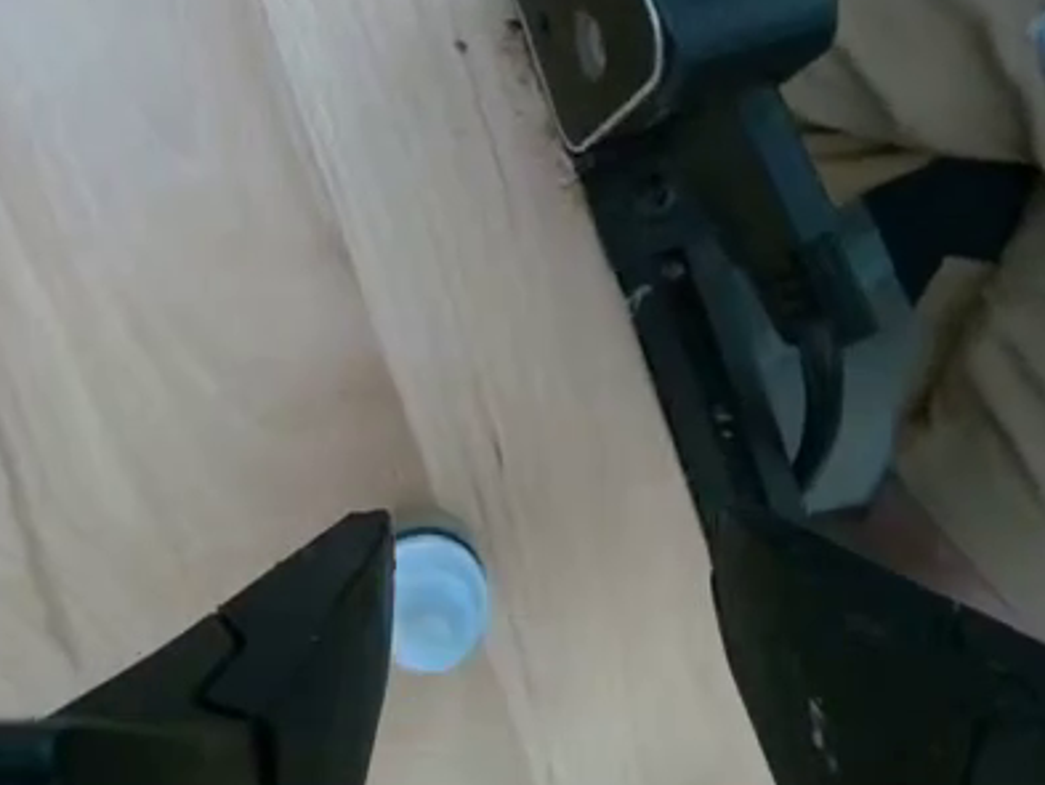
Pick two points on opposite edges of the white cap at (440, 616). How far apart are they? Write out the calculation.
Real span ≈ 1.9 cm
Edge pixels: (440, 533), (440, 671)
Span in pixels = 671 - 533 = 138 px
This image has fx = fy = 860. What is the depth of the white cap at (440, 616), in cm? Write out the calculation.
Depth = focal length · real span / span in pixels = 860 · 1.9 / 138 = 11.8 cm
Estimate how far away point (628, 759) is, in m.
0.158
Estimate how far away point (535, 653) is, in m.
0.156
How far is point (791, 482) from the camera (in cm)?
16.2
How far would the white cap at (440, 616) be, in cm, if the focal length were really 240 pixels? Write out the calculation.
Depth = focal length · real span / span in pixels = 240 · 1.9 / 138 = 3.3 cm
